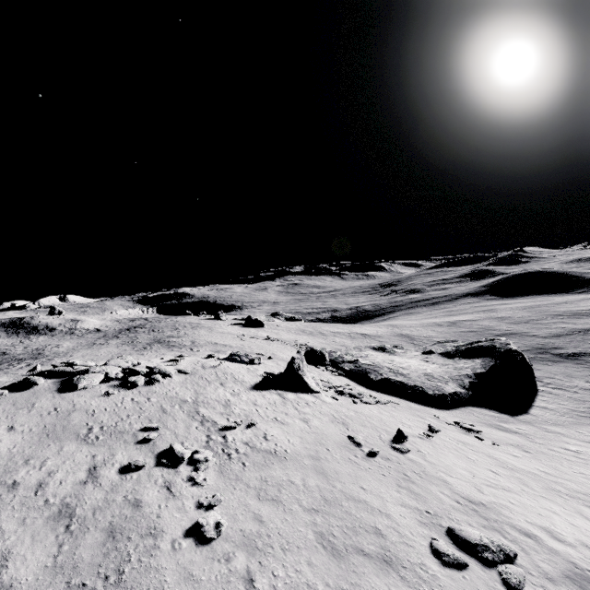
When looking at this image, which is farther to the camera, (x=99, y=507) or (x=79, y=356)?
(x=79, y=356)

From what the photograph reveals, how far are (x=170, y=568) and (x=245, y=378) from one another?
1530cm

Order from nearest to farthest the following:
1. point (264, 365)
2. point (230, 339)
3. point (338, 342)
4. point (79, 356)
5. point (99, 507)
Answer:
point (99, 507), point (264, 365), point (79, 356), point (230, 339), point (338, 342)

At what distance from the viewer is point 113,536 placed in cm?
898

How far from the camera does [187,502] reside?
10594 mm

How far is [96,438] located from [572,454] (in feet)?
91.4

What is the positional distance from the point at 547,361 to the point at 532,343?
10.3 meters

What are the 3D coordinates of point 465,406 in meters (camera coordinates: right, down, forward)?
(16.74, 10.93, 29.03)

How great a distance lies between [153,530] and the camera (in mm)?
9305

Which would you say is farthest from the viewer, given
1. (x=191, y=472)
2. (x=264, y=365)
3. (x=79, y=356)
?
(x=79, y=356)

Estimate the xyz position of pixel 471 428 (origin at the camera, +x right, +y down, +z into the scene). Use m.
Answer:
(13.06, 9.86, 21.83)

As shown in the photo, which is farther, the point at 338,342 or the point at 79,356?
the point at 338,342

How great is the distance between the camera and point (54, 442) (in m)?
12.6

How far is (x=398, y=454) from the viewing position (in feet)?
52.5

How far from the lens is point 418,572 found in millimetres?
9000

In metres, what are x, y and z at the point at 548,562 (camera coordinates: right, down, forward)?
(8.61, 9.08, 10.00)

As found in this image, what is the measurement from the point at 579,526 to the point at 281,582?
12.7 metres

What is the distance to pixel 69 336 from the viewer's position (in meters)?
62.0

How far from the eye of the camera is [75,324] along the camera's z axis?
74.4 metres

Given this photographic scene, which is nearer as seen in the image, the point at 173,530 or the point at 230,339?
the point at 173,530

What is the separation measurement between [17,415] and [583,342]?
2798 inches

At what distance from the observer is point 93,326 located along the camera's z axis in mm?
73188

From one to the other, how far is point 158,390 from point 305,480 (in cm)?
1126
